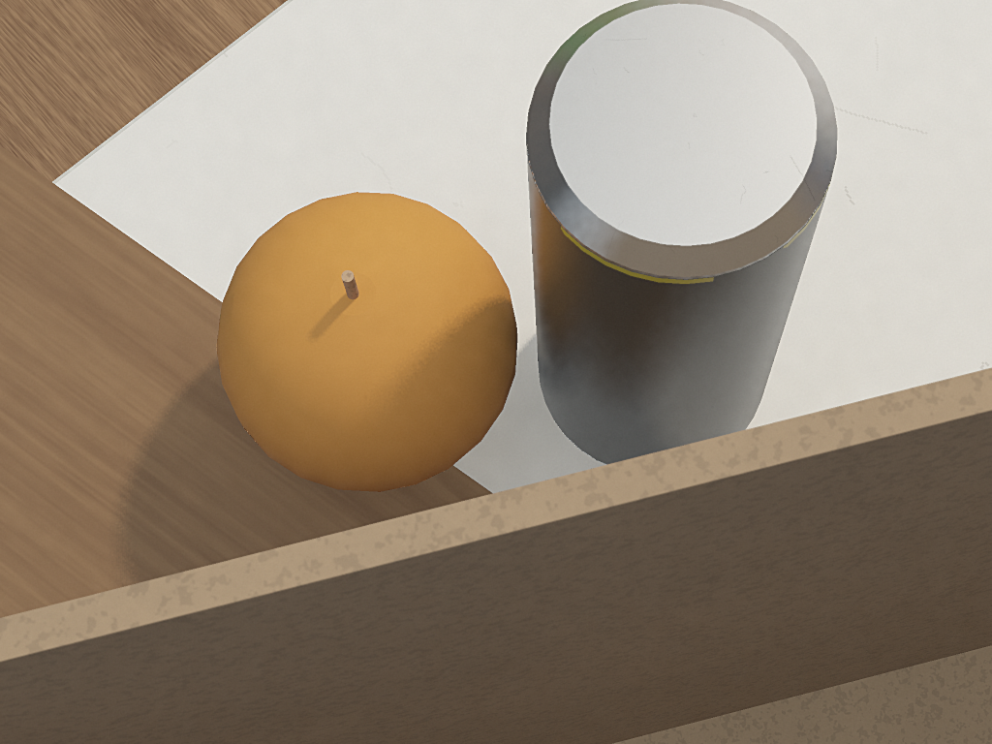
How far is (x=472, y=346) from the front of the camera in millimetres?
395

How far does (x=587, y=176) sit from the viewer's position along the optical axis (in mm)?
317

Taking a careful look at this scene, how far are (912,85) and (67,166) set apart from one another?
762mm

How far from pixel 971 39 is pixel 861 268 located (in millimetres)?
68

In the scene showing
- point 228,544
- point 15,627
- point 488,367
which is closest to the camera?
point 15,627

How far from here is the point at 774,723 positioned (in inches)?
16.38

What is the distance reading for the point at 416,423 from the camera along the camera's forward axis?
0.393 metres

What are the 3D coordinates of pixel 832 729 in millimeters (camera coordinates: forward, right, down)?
(415, 74, 79)

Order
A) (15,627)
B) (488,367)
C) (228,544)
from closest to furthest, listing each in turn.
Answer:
(15,627)
(488,367)
(228,544)

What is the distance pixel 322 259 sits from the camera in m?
0.393

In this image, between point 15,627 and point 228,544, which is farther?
point 228,544

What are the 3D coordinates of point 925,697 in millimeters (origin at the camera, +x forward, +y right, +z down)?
(417, 95, 72)

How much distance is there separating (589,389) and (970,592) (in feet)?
0.298

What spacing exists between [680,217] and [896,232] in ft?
0.512

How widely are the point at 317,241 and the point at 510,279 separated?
7.2 centimetres

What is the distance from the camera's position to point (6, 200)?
0.466 meters

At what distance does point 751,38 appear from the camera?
324mm

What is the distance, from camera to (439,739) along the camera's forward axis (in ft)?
1.132

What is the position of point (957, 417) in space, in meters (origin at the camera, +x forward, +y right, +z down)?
(0.212, 0.052, 0.005)

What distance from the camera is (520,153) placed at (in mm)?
465

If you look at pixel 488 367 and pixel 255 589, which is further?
pixel 488 367

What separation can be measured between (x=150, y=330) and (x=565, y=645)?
199 millimetres
